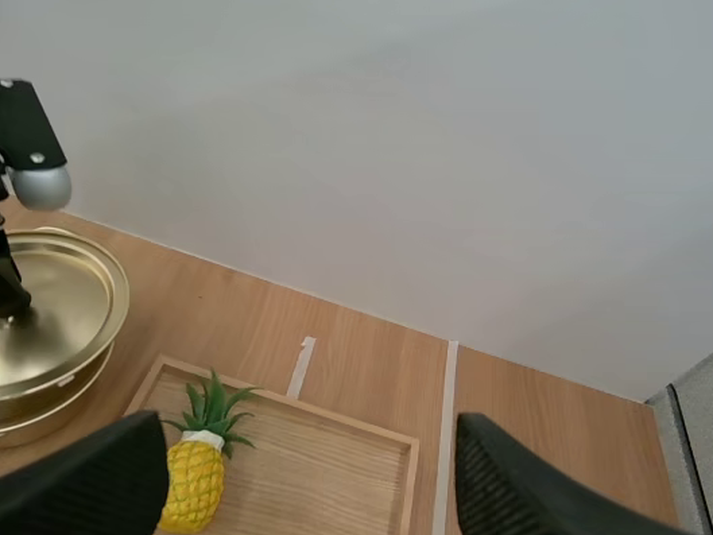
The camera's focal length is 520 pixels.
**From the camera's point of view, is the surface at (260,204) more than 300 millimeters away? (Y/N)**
Y

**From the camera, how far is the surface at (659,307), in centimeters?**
51.9 centimeters

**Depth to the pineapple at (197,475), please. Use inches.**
15.0 inches

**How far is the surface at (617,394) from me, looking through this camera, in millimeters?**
626 millimeters

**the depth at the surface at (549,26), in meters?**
0.365 meters

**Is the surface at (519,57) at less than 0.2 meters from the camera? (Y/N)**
N

